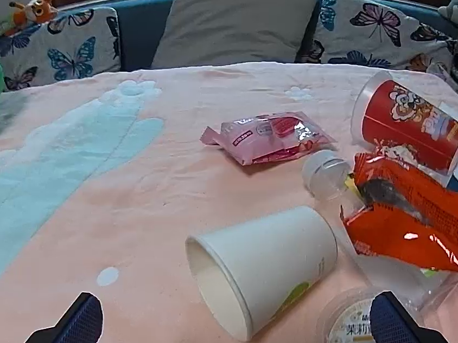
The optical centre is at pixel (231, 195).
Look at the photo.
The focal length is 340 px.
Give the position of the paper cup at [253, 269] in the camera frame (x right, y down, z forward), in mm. (12, 38, 184)
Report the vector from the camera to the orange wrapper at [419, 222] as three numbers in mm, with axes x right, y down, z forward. (115, 13, 184)
